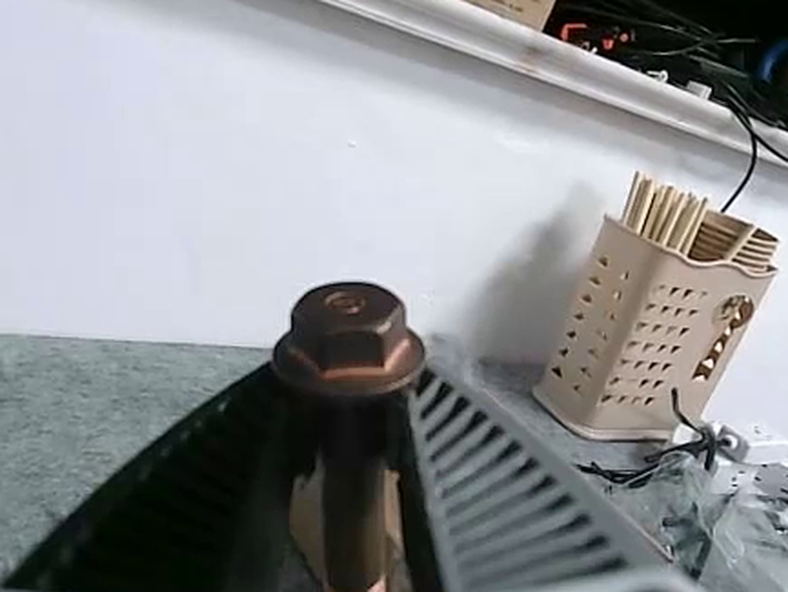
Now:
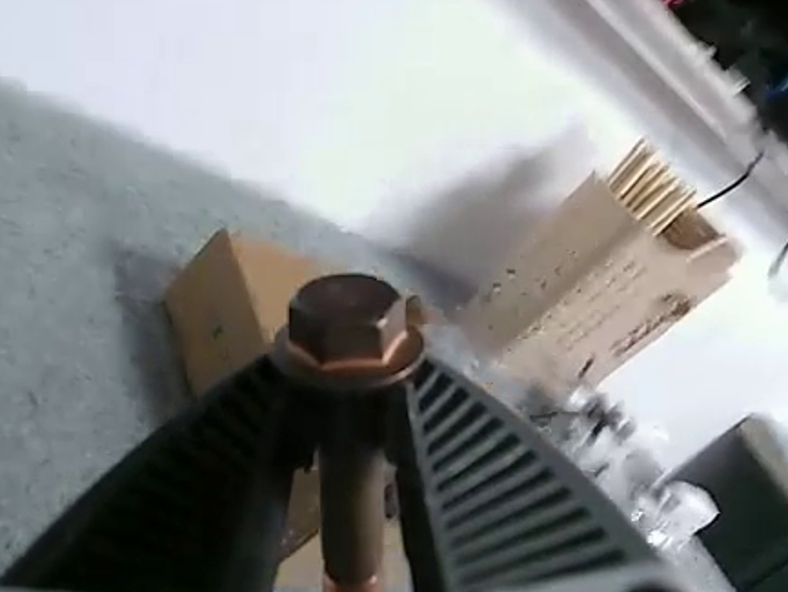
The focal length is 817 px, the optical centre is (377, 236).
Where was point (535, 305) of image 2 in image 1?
[606, 356]
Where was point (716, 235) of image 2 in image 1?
[745, 229]
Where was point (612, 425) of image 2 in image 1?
[725, 450]
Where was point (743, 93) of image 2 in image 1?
[712, 98]
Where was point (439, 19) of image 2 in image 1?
[411, 140]
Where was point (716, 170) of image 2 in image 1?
[729, 171]
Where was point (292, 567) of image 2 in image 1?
out of view
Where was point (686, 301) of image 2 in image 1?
[748, 301]
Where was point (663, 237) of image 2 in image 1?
[696, 251]
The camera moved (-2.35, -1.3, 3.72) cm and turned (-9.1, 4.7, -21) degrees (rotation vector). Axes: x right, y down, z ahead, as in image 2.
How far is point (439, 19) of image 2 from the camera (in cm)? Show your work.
Same point in image 1: (411, 140)
Lens distortion: small
Corrected for the turn = (411, 140) rotated by (9.1, -4.7, 21) degrees = (402, 15)
Shift in x = 402 - 439 = -37 px
Pixels from centre = 402 - 377 = 25 px
Depth = (focal length × move right - pixels from centre × move ahead) / shift = (817 × (-2.35) - 25 × 3.72) / (-37) = (-1919.95 - 93) / (-37) = -2012.95 / (-37) = 54.4 cm
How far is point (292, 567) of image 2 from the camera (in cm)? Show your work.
Same point in image 1: out of view, so can't triangulate
Depth by eye ≈ 30.5 cm
